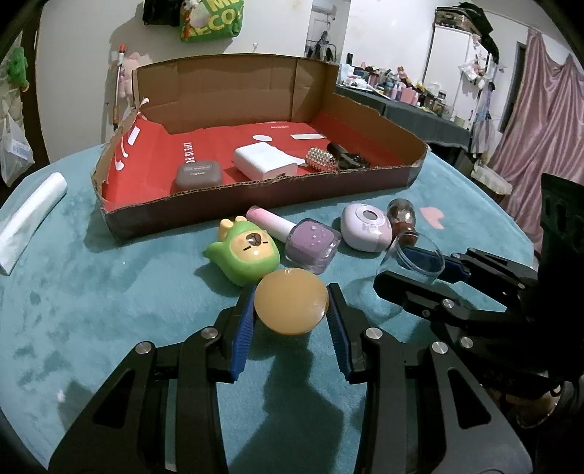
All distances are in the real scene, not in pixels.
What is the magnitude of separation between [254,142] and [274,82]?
142 millimetres

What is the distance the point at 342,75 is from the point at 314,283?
1.533 m

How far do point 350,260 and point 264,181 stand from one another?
0.091m

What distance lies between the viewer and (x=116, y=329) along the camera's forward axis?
4.02 inches

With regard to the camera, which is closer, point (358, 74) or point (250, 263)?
point (250, 263)

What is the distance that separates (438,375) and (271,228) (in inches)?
5.78

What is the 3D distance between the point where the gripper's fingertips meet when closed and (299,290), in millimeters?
25

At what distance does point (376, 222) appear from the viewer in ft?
0.583

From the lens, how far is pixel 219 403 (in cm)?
8.8

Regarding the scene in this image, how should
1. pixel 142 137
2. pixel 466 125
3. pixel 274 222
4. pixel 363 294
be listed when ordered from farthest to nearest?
1. pixel 466 125
2. pixel 142 137
3. pixel 274 222
4. pixel 363 294

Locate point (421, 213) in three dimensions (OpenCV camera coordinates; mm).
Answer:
(159, -23, 240)

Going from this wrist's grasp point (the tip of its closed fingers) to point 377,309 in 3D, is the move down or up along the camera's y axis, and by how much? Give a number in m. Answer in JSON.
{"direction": "down", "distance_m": 0.019}

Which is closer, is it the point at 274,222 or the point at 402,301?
the point at 402,301

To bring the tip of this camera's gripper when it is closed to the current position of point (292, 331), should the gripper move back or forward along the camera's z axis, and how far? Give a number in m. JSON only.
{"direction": "back", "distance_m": 0.034}

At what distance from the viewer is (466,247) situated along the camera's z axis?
205 mm

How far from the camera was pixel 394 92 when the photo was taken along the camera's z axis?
1.263m

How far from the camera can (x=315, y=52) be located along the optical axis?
123.30 inches

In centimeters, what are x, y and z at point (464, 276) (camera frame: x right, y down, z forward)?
(12.5, 3.2, 12.4)

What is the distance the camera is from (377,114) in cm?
29.2

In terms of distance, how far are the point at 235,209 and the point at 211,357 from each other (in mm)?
136

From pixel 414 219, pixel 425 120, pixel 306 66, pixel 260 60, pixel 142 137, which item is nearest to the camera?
pixel 414 219

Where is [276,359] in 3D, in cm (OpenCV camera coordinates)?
(-0.7, 7.1, 11.2)

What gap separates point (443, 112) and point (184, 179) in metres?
1.839

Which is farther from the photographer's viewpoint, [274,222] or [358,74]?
[358,74]

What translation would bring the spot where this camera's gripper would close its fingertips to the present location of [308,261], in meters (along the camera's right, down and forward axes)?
(0.013, -0.014, 0.026)

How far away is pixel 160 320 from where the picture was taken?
11.6cm

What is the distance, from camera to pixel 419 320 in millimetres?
137
